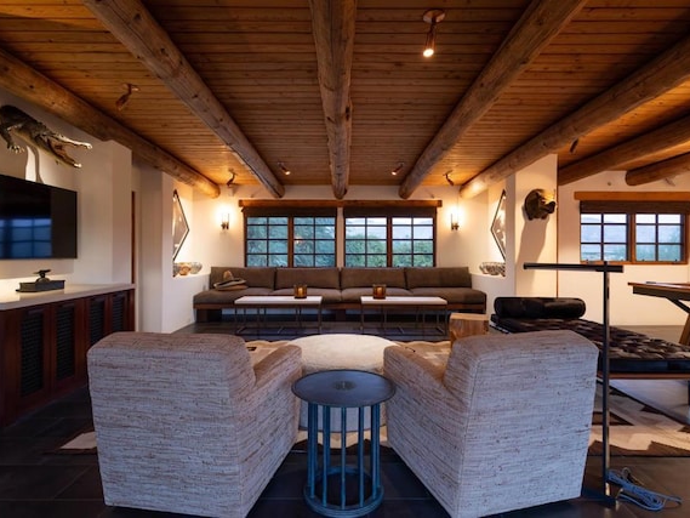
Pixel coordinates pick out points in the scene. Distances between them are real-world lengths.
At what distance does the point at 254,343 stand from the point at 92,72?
96.6 inches

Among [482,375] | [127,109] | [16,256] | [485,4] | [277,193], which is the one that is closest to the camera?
[482,375]

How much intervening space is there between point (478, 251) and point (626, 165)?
2.50 m

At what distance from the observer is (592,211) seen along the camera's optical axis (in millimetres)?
5713

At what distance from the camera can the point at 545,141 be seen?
3.84 metres

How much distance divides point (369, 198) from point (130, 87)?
433cm

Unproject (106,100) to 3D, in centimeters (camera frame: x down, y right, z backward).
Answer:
(-141, -212, -319)

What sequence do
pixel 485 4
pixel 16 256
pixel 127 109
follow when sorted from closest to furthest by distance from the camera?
pixel 485 4 < pixel 16 256 < pixel 127 109

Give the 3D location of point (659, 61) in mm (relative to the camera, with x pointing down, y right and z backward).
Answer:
(-1378, 2189, -2499)

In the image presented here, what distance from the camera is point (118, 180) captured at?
3.72m

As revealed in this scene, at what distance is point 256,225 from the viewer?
22.2ft

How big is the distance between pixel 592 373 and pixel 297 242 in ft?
18.8

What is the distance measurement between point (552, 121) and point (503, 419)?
3.46 meters

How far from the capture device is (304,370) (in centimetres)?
228

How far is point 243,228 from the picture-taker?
21.9ft

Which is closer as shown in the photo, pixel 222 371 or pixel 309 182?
pixel 222 371

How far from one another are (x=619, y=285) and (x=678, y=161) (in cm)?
192

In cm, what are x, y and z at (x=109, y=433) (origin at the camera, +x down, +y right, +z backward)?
(69, -93, -142)

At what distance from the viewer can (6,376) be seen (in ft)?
7.52

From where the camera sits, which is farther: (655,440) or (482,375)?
(655,440)

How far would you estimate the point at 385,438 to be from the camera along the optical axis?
2.14 meters

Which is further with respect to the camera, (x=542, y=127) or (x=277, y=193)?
(x=277, y=193)

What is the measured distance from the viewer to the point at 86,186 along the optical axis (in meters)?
3.63
